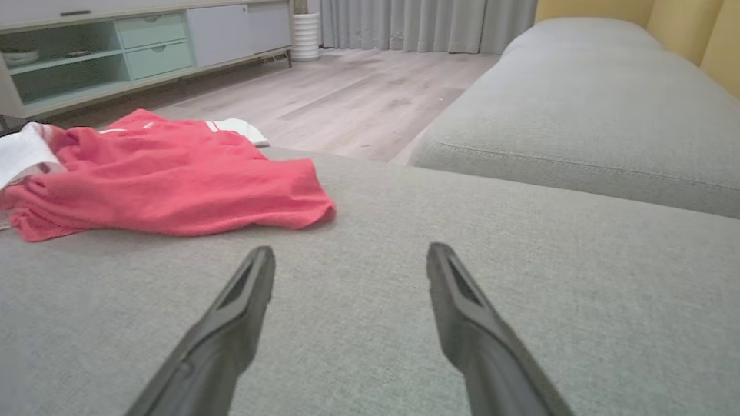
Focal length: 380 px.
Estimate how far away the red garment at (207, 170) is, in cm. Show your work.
Real span ≈ 25.9 cm
Opposite edges: (27, 177), (314, 167)
Apparent span = √((314 − 27)² + (177 − 167)²) = 287 px
Distance = focal length × real span ÷ apparent span = 380 × 25.9 ÷ 287 = 34.3 cm
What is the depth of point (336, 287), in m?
0.24
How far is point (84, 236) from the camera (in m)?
0.32
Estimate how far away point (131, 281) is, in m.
0.26
